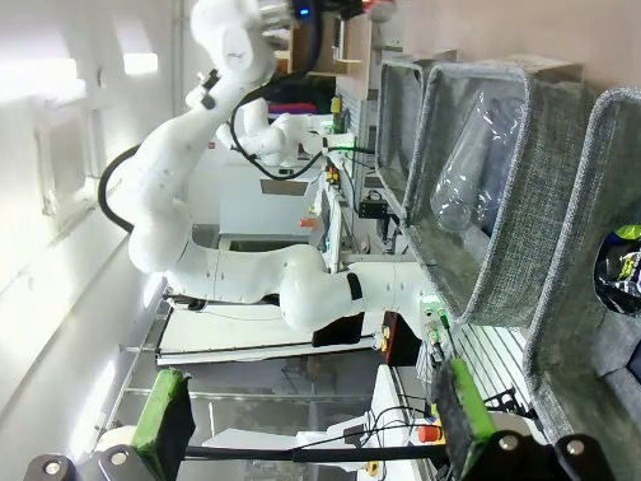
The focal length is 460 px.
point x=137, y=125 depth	397 centimeters
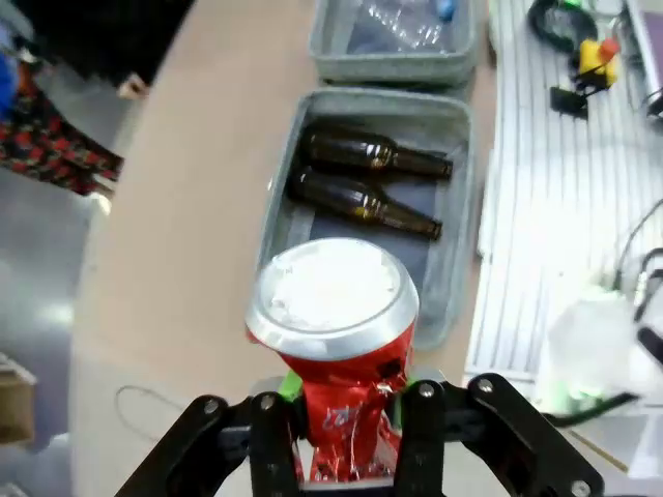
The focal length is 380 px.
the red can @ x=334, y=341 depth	9 centimeters
